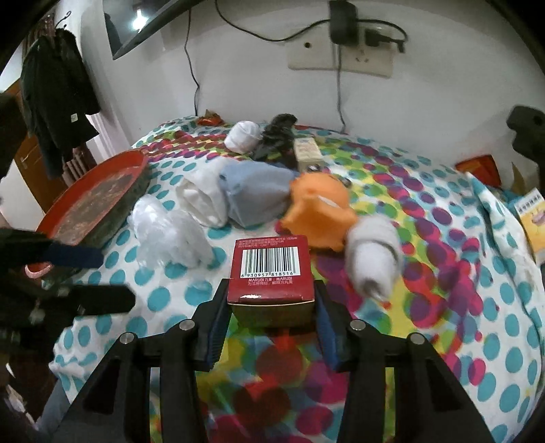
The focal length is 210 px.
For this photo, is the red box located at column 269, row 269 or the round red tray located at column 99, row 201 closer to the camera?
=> the red box
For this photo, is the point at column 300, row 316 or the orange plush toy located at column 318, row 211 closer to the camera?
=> the point at column 300, row 316
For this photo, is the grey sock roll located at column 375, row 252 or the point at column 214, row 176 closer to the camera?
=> the grey sock roll located at column 375, row 252
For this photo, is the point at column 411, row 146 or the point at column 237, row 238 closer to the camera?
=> the point at column 237, row 238
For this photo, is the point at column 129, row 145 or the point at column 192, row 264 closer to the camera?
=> the point at column 192, row 264
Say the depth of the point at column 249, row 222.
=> about 185mm
